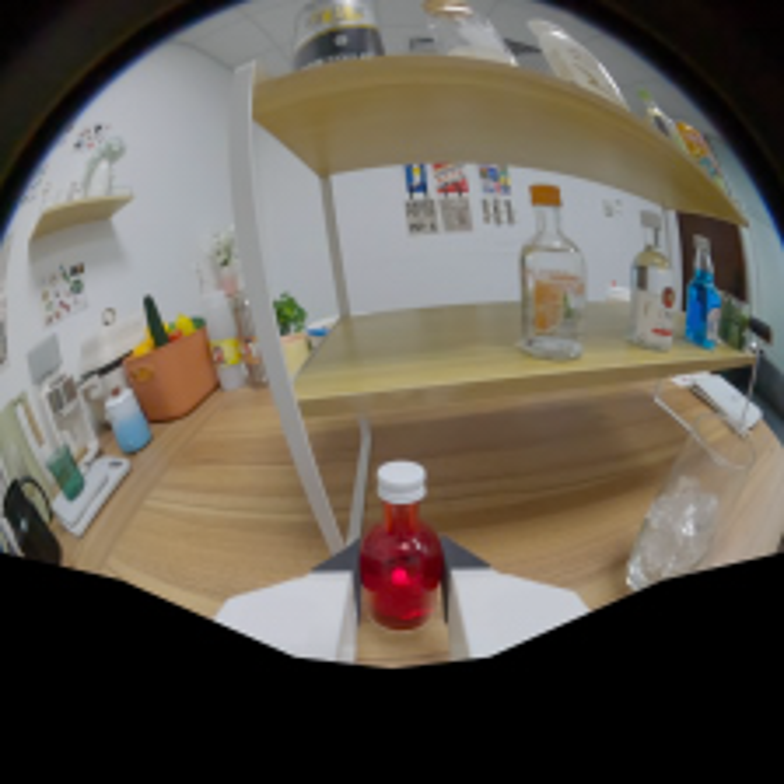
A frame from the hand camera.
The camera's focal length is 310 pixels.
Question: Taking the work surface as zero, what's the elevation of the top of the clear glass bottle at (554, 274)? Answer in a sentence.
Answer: The top of the clear glass bottle at (554, 274) is 24.9cm above the work surface.

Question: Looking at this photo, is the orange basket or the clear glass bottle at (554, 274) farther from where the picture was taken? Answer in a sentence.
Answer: Out of the orange basket and the clear glass bottle at (554, 274), the one further from the camera is the orange basket.

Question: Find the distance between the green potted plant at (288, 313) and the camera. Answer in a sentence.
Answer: In camera coordinates, the green potted plant at (288, 313) has a depth of 127.1cm.

